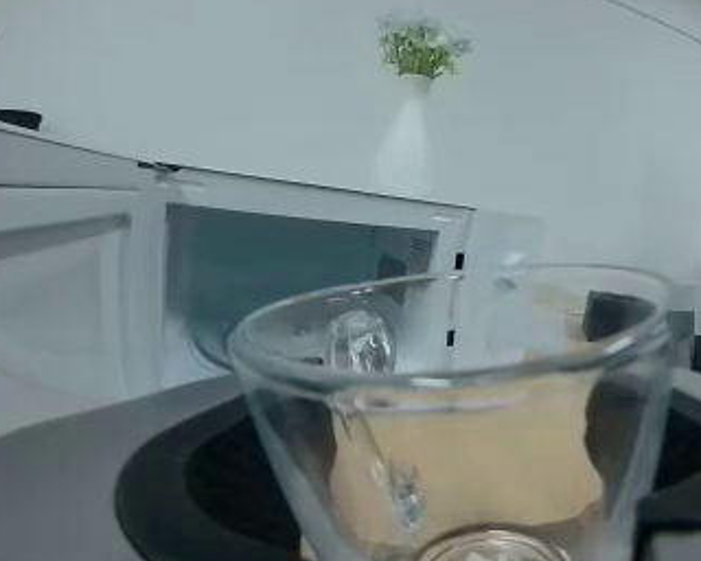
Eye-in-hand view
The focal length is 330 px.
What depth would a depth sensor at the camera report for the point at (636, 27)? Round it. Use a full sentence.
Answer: Relative to the camera, the point at (636, 27) sits at a depth of 0.88 meters.
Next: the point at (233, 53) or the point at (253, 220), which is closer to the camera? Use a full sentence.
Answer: Between the point at (233, 53) and the point at (253, 220), the one closer to the camera is the point at (253, 220).
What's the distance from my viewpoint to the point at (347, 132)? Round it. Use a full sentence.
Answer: From where the picture was taken, the point at (347, 132) is about 1.14 meters away.
